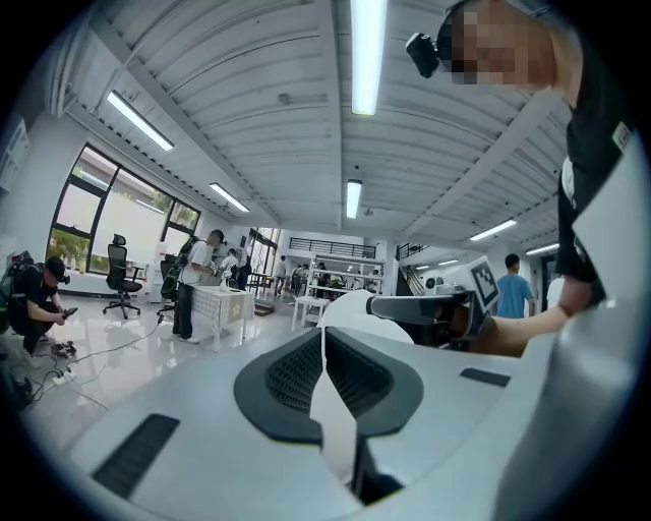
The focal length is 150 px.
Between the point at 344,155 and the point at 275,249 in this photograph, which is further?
the point at 275,249

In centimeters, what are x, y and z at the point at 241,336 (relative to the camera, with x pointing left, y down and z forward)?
(124.9, 121.7, 204.4)

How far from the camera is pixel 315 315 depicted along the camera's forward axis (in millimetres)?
3481

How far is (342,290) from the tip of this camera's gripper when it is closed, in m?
3.23

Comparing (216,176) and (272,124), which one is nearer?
(272,124)

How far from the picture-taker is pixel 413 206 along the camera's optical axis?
256.5cm

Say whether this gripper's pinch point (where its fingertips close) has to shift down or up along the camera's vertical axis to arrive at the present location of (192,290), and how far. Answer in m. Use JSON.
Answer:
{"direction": "down", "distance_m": 0.359}

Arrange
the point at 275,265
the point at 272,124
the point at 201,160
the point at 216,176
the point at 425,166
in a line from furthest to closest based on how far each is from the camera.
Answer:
1. the point at 275,265
2. the point at 216,176
3. the point at 201,160
4. the point at 425,166
5. the point at 272,124

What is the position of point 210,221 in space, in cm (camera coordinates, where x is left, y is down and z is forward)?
(302.7, -95.9, 352.6)

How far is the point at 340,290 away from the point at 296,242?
2112 mm

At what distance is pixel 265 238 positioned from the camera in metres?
4.32

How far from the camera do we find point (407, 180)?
77.09 inches

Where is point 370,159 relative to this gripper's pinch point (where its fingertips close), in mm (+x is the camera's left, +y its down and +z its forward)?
(-596, -1298, 1605)

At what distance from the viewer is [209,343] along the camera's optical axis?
1.57 m

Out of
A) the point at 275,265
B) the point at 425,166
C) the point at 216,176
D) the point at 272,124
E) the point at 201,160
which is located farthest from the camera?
the point at 275,265

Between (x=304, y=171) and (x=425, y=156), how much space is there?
1.65 metres

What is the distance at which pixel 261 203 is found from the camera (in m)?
3.12

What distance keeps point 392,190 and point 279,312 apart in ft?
12.01

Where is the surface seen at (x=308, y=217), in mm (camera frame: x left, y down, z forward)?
(361, -999, 3764)

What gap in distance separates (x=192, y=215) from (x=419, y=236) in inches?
233.30

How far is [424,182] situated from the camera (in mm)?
1892

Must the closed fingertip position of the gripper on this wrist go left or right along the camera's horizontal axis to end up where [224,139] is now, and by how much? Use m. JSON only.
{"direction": "left", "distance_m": 1.305}

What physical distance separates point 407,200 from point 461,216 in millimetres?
1327

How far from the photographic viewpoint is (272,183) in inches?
98.54

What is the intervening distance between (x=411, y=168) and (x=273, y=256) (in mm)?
4006

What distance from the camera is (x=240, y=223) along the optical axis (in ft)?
13.42

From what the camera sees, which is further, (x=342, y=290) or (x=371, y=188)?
(x=342, y=290)
